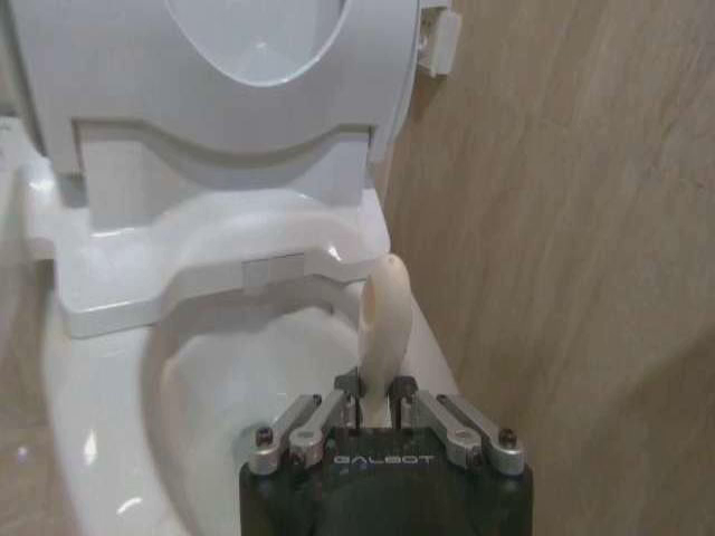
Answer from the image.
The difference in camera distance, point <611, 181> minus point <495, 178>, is -17.9 cm.
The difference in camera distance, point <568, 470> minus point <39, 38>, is 37.5 cm.
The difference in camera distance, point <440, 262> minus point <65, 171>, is 55.3 cm.
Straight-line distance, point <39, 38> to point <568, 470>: 84.6 cm.
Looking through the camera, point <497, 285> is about 75.5 cm away.
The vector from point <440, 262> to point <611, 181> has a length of 40.3 cm.
